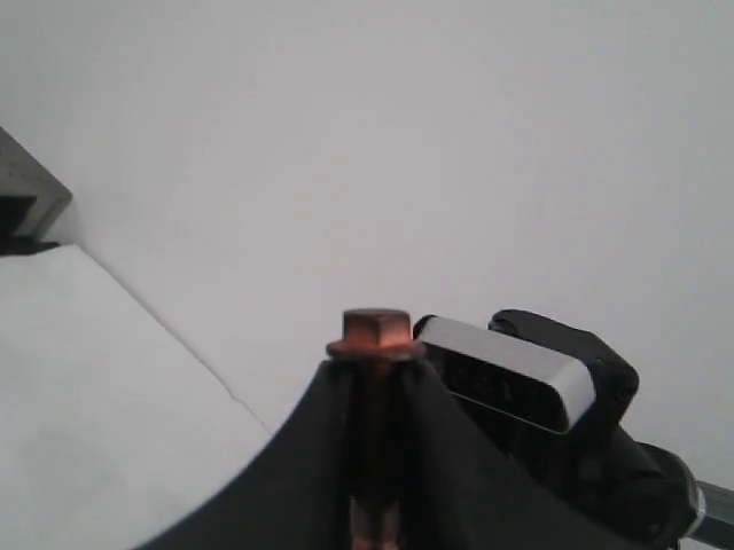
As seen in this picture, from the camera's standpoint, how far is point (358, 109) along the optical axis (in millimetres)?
698

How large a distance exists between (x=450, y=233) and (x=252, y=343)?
0.298m

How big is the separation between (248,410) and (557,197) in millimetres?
484

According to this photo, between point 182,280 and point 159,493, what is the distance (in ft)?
0.959

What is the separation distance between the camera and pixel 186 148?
29.13 inches

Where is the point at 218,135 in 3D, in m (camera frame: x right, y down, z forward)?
(-0.192, -0.148, 0.731)

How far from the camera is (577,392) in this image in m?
0.202

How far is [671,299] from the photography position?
0.663m

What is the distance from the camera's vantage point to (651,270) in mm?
663

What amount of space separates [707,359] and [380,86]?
50.0 centimetres

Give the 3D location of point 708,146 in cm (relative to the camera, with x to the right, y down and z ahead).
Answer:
(38.1, -11.7, 64.1)

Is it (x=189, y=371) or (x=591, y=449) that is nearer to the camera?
(x=591, y=449)

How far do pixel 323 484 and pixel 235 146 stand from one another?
0.696 metres

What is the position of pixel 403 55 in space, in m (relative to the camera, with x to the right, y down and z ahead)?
(0.042, -0.235, 0.684)

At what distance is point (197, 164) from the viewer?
0.739 m

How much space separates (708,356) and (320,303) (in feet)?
1.521

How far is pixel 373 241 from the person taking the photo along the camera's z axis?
711mm

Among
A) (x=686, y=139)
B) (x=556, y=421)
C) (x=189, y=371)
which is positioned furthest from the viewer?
(x=189, y=371)

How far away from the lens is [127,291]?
775 mm

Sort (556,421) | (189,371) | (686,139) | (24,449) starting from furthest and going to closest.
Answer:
1. (189,371)
2. (686,139)
3. (24,449)
4. (556,421)

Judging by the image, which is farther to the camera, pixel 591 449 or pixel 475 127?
pixel 475 127

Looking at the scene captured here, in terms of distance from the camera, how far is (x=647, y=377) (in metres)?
0.679
